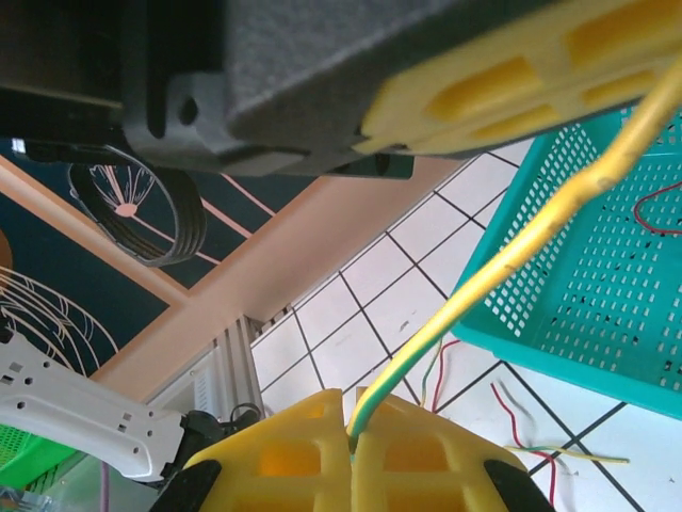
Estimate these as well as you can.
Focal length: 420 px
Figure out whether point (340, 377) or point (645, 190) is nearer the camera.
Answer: Point (645, 190).
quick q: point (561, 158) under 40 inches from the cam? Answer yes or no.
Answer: Yes.
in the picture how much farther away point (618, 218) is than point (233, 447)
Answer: Around 15.2 inches.
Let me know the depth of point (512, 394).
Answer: Around 16.1 inches.
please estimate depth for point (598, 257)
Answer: Around 17.2 inches.
